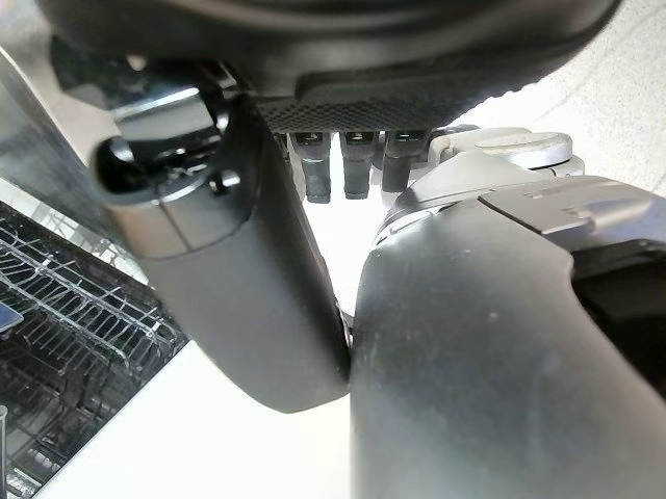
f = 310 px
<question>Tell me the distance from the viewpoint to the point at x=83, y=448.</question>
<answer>around 383 mm</answer>
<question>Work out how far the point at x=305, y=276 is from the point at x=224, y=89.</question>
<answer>around 34 mm</answer>
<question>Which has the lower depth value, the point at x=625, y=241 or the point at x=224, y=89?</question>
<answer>the point at x=224, y=89</answer>
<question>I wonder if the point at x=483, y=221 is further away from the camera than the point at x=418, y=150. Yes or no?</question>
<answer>no</answer>
